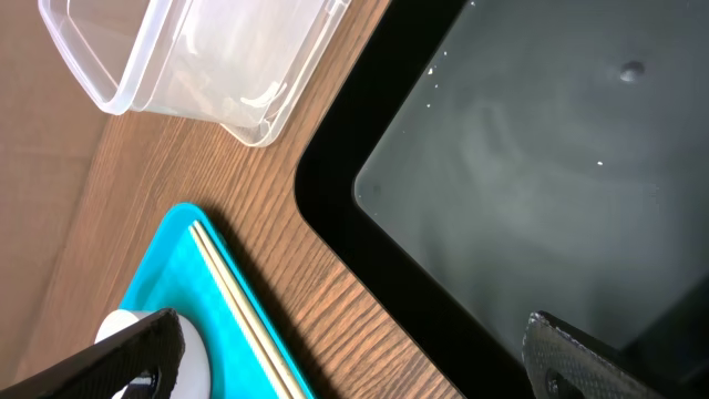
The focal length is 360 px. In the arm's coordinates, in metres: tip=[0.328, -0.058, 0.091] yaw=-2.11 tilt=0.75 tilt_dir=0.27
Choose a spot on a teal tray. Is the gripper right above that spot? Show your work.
Teal tray: pixel (173, 284)
Where the gripper would land: (466, 278)
Gap right in the image ≈ -0.272 m
Gap up in the image ≈ -0.034 m
Image right, in the arm's axes = (cos(yaw), sin(yaw)) = (cos(-2.11), sin(-2.11)) = (-0.513, -0.858)
Image up, in the arm's axes = (-sin(yaw), cos(yaw)) = (0.858, -0.513)
Move = gap right × image right + gap up × image up = -0.272 × (-0.513, -0.858) + (-0.034) × (0.858, -0.513) = (0.110, 0.251) m
New position = tip + move = (0.328, -0.058) + (0.110, 0.251) = (0.438, 0.193) m
Distance to move = √(0.110² + 0.251²) = 0.274 m
Lined up (within 0.02 m)? 0.274 ≥ 0.02, so no
